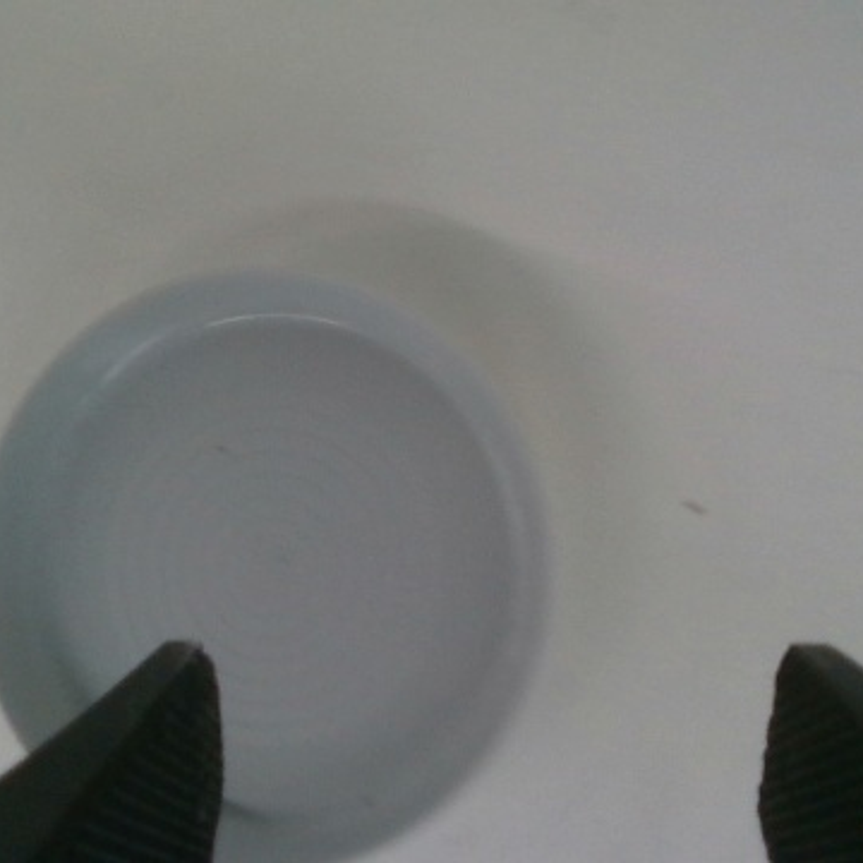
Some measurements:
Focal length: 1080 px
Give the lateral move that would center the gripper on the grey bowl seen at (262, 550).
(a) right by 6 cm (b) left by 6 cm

b

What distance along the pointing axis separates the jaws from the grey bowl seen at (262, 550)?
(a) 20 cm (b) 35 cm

a

